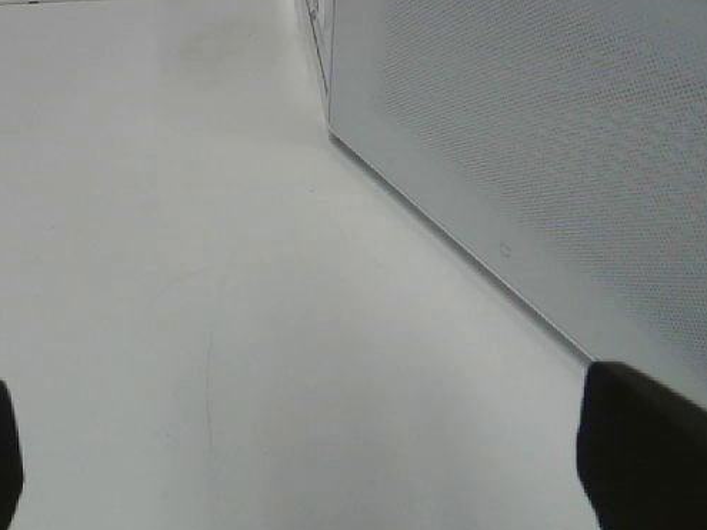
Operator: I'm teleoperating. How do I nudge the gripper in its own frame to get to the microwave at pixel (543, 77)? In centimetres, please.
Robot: right: 12.9; up: 1.9; forward: 25.5
